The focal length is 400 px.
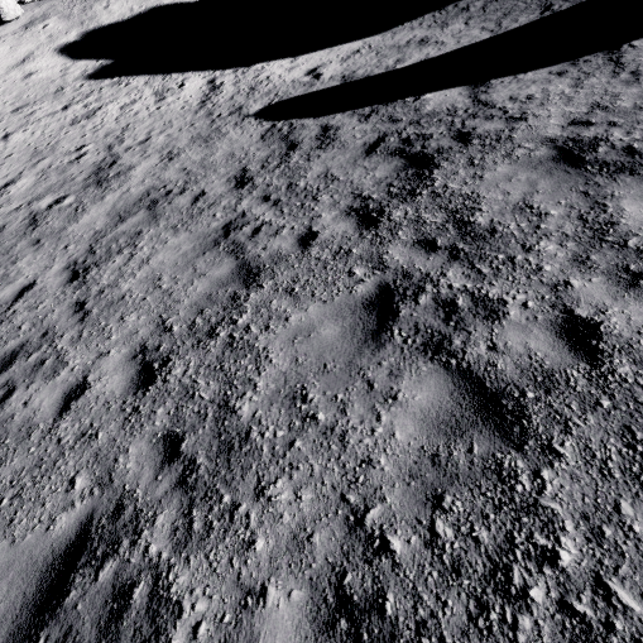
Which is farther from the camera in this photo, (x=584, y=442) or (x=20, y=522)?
(x=20, y=522)

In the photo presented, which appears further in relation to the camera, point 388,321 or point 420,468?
point 388,321

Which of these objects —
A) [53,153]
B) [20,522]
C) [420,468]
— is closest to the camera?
[420,468]

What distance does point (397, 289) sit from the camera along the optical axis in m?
5.06

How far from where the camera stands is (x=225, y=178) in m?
9.96

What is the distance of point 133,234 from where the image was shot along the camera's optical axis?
863 centimetres

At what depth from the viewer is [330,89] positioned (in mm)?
13909

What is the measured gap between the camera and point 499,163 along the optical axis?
696 centimetres

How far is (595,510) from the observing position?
2719 mm

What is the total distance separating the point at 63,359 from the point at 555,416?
6.20m

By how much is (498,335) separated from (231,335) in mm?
3127

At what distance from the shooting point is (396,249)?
19.0 ft

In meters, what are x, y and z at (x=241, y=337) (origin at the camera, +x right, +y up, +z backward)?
(-1.03, -0.22, -5.12)

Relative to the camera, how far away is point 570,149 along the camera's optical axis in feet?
21.9

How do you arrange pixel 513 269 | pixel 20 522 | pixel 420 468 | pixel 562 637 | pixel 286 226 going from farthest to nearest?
pixel 286 226, pixel 513 269, pixel 20 522, pixel 420 468, pixel 562 637

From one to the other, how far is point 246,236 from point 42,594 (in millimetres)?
5699

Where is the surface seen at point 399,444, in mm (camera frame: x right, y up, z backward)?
(660, -1049, -3445)

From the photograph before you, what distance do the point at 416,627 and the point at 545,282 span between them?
141 inches

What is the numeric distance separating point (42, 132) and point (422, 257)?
18149 mm

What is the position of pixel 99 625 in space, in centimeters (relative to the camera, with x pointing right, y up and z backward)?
(-171, -234, -294)

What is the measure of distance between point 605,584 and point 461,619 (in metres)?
0.86

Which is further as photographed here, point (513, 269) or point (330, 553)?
point (513, 269)

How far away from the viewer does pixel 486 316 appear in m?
4.34
